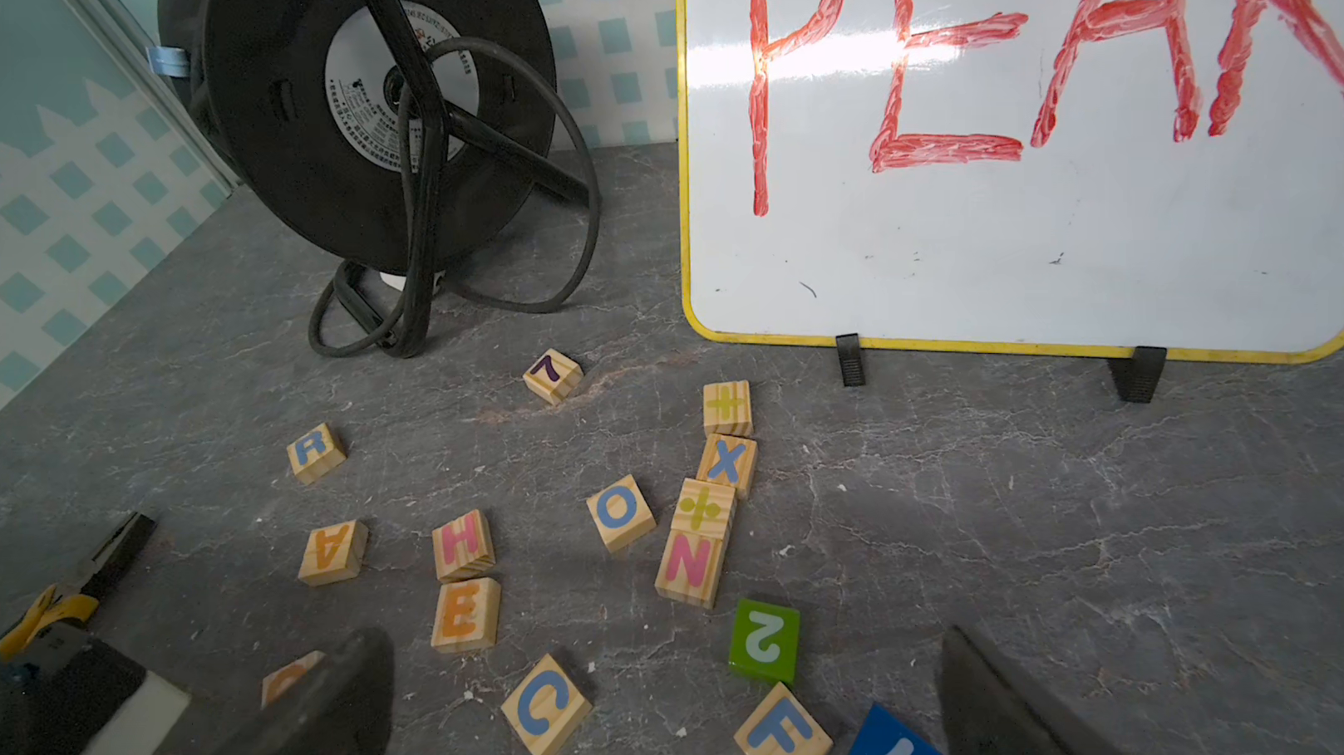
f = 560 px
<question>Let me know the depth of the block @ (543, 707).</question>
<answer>approx. 26.2 cm</answer>
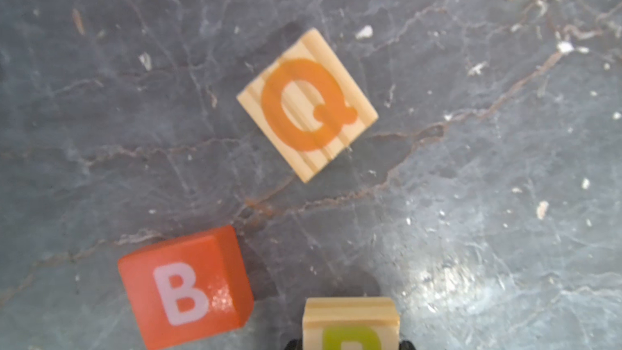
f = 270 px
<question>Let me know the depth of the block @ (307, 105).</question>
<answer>approx. 7.9 cm</answer>
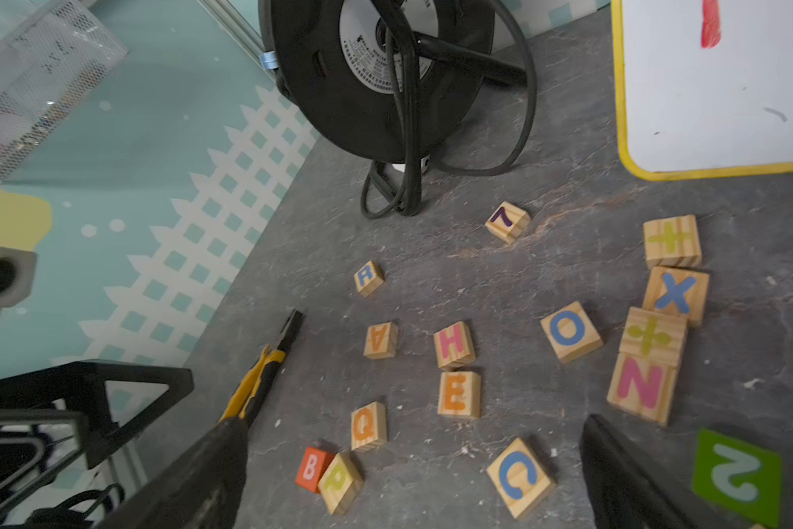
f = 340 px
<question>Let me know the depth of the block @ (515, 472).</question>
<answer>approx. 21.8 cm</answer>
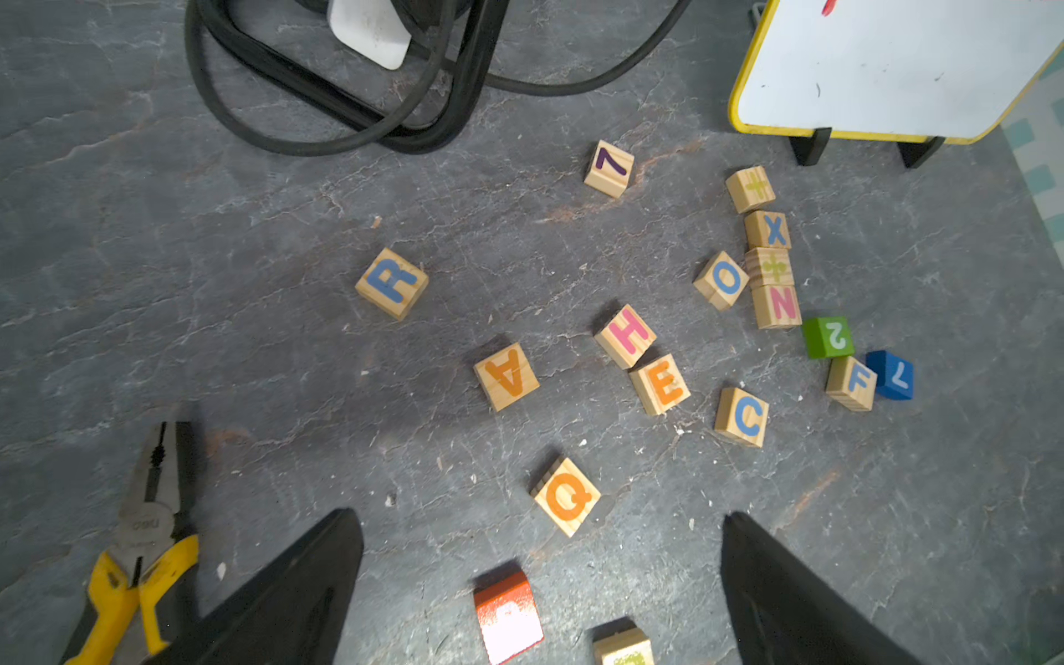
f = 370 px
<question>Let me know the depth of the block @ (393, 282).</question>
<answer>approx. 21.8 cm</answer>
